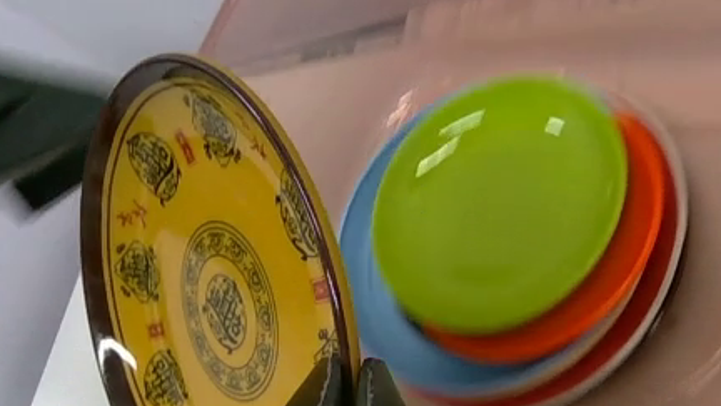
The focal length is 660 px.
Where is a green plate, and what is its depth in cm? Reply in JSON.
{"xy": [501, 197], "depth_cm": 36.0}
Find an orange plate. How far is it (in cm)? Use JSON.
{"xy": [611, 281], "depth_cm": 30.8}
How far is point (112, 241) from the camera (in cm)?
23.2
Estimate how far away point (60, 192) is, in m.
0.347
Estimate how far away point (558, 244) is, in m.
0.328
